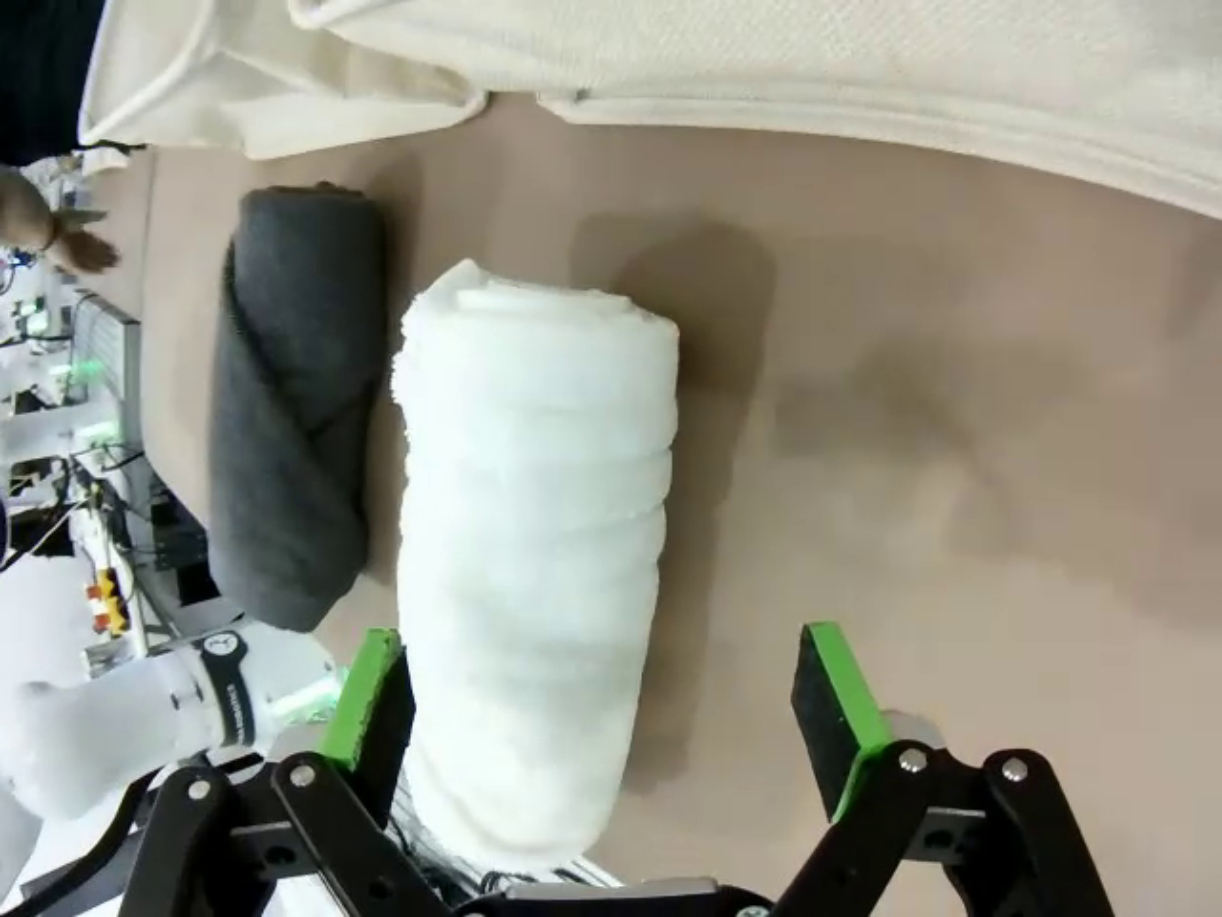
how wide the white towel at (535, 574) is, in cm?

8.2 cm.

What's nearer the camera in this picture, the white towel at (535, 574) or the grey towel at (296, 423)?

The white towel.

